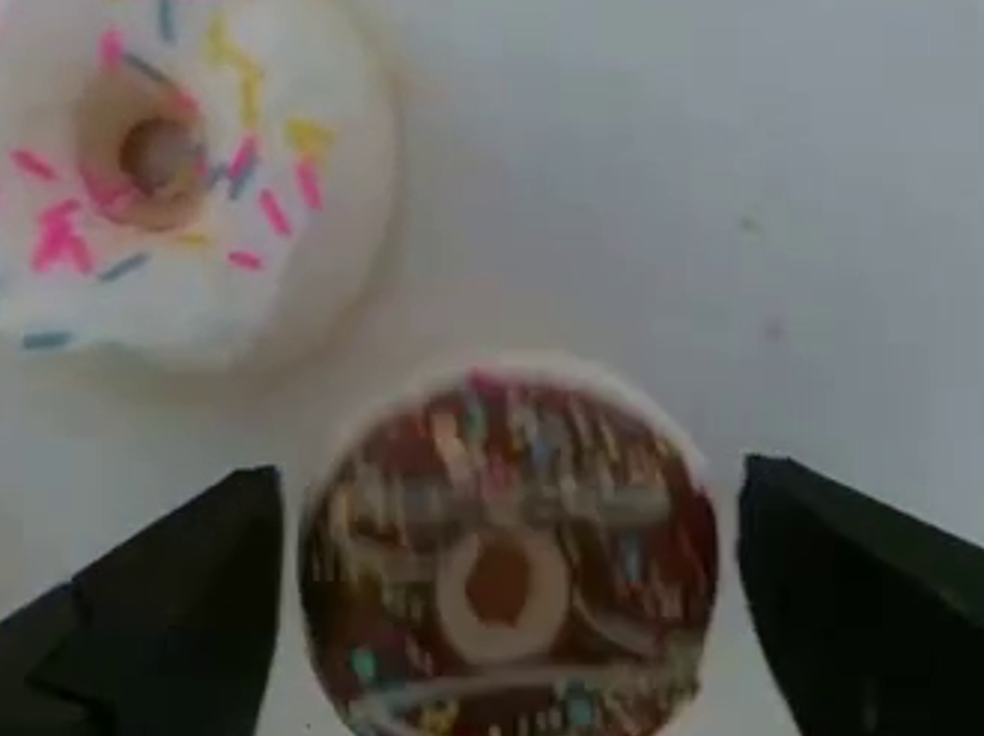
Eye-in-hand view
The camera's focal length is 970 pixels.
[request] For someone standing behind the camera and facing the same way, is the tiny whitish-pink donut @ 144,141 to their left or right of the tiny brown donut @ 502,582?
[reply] left
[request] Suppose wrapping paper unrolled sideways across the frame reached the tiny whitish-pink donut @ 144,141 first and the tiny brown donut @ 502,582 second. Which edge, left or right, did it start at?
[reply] left
